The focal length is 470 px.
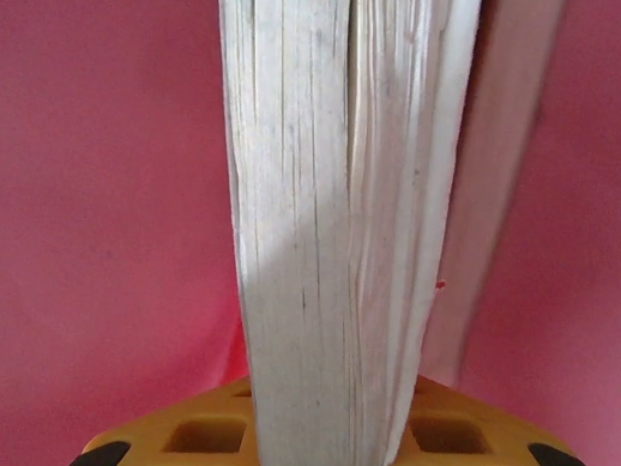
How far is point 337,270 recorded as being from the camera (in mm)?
56

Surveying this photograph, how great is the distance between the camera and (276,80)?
51mm

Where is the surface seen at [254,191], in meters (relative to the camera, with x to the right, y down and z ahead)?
(-0.006, -0.005, 0.054)

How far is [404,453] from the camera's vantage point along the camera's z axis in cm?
6.2

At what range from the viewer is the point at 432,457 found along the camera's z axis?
61 mm

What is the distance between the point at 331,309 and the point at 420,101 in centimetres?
2.7

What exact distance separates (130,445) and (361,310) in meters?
0.04

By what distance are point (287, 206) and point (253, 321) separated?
14 millimetres

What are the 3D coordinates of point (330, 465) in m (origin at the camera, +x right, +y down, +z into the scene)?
(0.003, 0.029, 0.059)

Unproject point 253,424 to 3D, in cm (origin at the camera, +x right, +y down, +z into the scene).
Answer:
(-0.8, 2.9, 7.1)

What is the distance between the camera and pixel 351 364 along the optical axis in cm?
5.8

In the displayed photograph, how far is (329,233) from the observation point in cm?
5.5

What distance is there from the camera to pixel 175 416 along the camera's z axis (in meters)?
0.07

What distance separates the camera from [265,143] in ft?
0.17

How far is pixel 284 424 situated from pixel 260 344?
10 millimetres

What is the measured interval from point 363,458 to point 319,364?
14 millimetres

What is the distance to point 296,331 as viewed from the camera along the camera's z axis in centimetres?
5.6
